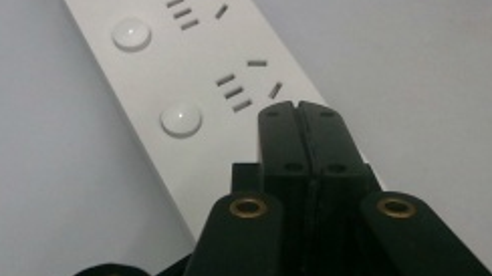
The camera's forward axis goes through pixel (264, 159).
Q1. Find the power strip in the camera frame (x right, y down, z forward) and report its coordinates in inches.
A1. (-1.0, -1.5, 6.7)

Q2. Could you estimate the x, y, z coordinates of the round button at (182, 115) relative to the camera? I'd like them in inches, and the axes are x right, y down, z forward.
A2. (-1.2, -0.6, 6.3)

